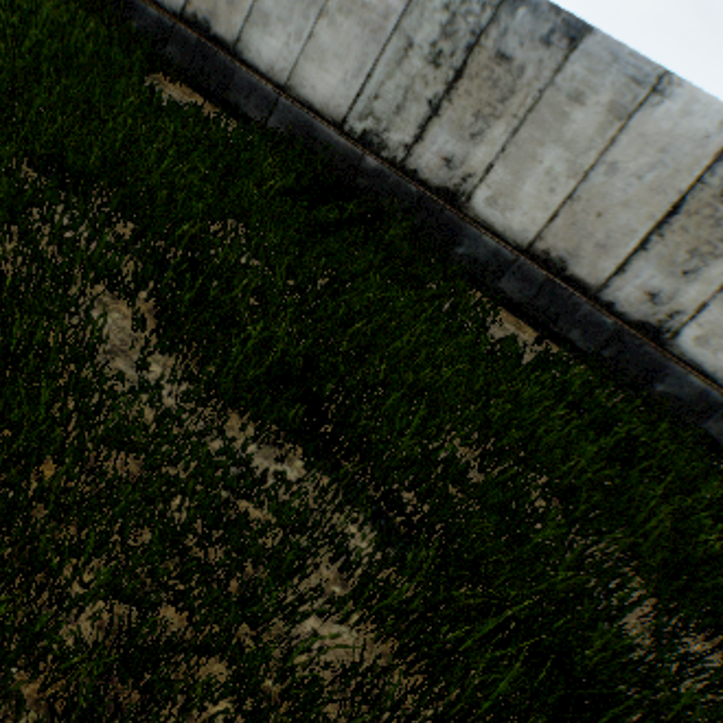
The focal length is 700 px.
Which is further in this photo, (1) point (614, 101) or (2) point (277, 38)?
(2) point (277, 38)

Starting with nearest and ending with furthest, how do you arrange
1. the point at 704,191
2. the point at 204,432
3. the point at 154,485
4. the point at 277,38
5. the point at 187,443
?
the point at 154,485, the point at 187,443, the point at 204,432, the point at 704,191, the point at 277,38

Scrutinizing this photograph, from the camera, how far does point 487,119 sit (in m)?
11.6

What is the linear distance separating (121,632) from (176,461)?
1579 mm

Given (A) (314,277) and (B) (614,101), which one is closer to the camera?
(A) (314,277)

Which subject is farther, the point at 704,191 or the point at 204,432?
the point at 704,191

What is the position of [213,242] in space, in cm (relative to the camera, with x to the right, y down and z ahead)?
(-150, -116, 689)

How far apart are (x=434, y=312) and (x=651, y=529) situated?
384cm

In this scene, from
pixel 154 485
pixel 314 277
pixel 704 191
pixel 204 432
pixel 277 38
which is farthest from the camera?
pixel 277 38

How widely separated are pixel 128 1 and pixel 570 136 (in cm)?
815

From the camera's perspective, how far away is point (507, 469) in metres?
6.60

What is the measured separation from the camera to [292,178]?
1055 cm

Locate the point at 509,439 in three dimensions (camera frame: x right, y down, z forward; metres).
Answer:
(1.46, 0.85, 7.70)

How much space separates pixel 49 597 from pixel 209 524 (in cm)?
119

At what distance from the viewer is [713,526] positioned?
8.28 meters

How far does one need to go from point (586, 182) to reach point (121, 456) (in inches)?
357

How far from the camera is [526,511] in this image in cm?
673

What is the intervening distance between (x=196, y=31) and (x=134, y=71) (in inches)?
86.0

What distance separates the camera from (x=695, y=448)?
418 inches

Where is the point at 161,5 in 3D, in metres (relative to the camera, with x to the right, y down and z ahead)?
(-3.70, -6.39, 12.75)

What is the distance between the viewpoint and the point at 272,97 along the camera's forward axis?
1252 cm

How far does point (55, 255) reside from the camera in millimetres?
5953

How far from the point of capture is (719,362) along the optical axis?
37.9ft
